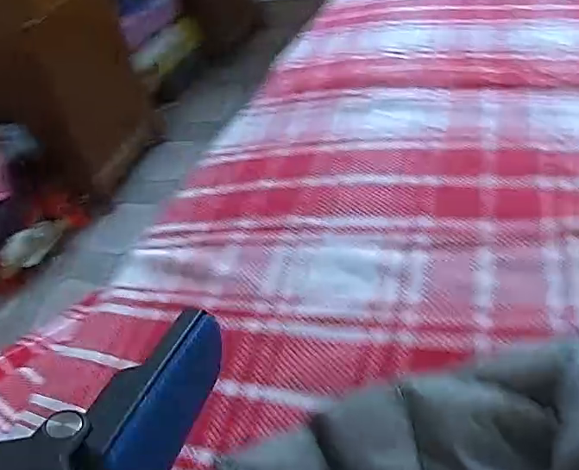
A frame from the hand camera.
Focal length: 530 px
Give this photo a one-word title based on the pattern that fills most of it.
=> Plaid
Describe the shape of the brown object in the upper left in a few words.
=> Boxy with straight edges
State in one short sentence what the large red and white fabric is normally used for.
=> It is used to cover a surface such as a bed or table.
How far does the camera sit from the spot at pixel (528, 165)? Report lengths in cm. Digits only.
=> 33.3
